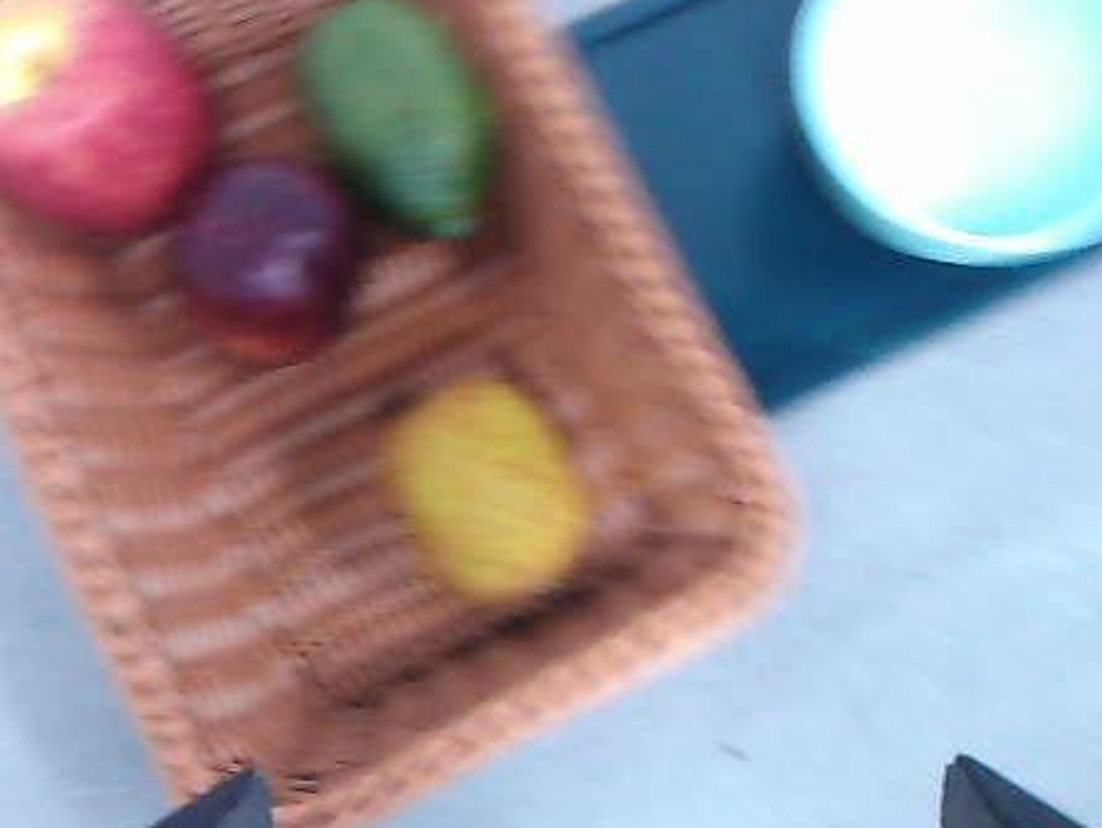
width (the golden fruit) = 5.5 cm.
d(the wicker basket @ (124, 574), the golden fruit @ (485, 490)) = 10.8 cm.
